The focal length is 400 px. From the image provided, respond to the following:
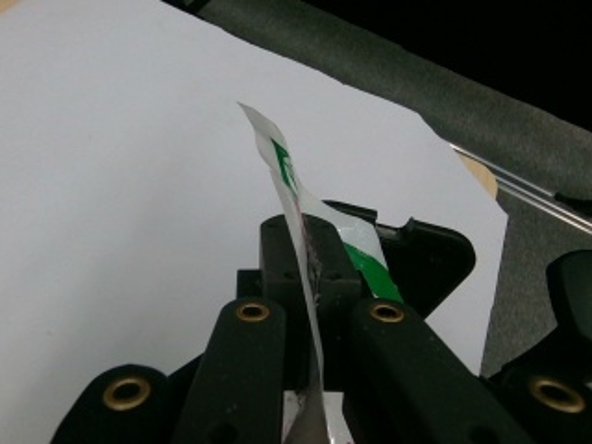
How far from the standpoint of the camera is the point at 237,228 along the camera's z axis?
1.005 feet

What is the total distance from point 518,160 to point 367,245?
1485 millimetres

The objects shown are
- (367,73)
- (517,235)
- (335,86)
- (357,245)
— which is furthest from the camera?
(367,73)

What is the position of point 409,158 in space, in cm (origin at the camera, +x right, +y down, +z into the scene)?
(10.3, -5.9, 37.8)

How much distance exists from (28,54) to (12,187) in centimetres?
14.4

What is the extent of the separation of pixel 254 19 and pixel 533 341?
1355 millimetres

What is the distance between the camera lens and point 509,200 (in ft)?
4.324

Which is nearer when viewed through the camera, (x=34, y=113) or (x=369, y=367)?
(x=369, y=367)

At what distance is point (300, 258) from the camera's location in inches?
3.65

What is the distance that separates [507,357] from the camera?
106.1 centimetres

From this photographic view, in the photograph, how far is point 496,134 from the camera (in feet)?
4.764

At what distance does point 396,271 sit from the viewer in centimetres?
15.7

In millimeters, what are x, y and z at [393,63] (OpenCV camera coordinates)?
(352, -582, 1508)

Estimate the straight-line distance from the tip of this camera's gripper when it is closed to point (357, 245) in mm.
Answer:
27

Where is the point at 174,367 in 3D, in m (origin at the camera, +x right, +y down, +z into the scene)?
(-0.078, 0.093, 0.249)

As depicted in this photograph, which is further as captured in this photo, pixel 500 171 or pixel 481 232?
pixel 500 171

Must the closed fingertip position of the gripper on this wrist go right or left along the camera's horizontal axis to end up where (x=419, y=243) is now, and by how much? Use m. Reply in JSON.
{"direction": "right", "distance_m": 0.043}

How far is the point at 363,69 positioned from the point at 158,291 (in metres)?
1.370

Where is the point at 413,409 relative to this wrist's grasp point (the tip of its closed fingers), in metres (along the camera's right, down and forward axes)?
(0.015, 0.018, -0.060)

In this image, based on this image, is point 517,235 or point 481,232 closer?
point 481,232

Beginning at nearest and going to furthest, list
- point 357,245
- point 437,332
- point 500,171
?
point 357,245
point 437,332
point 500,171

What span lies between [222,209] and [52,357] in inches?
6.03

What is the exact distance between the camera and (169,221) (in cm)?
29.5

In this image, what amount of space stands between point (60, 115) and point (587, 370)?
56.2cm

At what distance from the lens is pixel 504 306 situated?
3.706ft

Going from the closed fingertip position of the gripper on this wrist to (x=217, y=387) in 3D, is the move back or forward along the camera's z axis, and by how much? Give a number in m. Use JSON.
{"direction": "back", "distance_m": 0.059}

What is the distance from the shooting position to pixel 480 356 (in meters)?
0.302
